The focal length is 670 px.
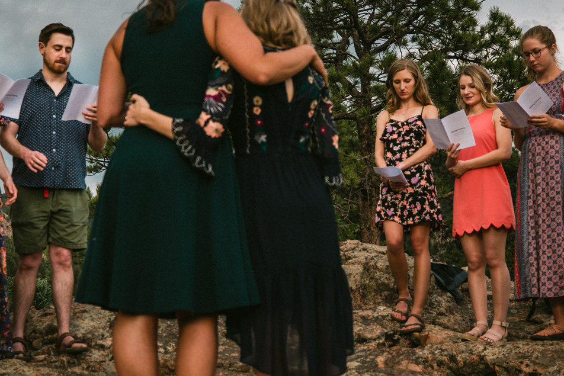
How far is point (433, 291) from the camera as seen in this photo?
6.30 meters

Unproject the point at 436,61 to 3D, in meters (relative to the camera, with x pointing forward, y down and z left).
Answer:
(10.22, -1.88, -2.28)

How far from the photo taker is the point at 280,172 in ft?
7.76

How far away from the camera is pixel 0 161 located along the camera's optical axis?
164 inches

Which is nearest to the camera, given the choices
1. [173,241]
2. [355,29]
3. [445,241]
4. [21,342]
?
[173,241]

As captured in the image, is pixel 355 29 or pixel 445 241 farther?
pixel 445 241

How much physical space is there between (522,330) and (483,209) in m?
1.25

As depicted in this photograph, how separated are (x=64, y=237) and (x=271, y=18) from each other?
8.38 feet

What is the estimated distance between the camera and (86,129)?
4.50 meters

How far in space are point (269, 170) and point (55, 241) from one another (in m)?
2.49

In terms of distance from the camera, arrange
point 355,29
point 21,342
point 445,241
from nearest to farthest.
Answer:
1. point 21,342
2. point 355,29
3. point 445,241

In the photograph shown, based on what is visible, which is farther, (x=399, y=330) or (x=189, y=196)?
(x=399, y=330)

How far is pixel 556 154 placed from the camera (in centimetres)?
465

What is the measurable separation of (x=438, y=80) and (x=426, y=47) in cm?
78

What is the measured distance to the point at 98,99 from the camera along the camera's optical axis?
97.5 inches

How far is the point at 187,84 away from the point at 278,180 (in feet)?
1.51

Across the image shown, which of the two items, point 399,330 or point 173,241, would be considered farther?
point 399,330

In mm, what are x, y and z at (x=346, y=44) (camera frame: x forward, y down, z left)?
(10933, -2312, -1014)

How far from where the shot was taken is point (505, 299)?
478cm

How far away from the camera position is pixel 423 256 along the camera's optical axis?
16.3 feet

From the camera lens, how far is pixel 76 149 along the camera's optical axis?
4427 millimetres

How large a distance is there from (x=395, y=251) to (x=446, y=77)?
5.90m

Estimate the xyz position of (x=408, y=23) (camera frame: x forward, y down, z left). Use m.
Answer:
(10.85, -2.60, -1.98)
